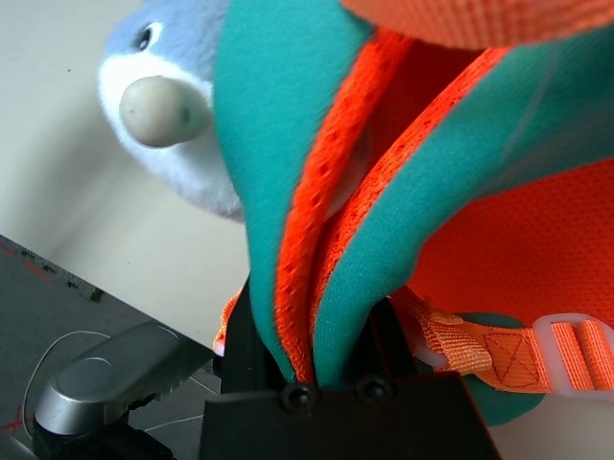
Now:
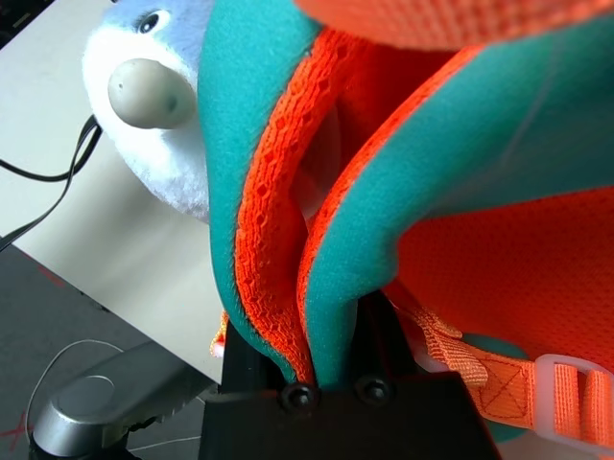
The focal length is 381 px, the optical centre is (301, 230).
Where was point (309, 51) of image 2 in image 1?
moved
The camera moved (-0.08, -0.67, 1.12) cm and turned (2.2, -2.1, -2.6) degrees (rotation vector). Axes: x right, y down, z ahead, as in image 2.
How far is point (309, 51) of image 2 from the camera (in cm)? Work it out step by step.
Same point in image 1: it moved, so can't triangulate
Depth by eye ≈ 4.9 cm
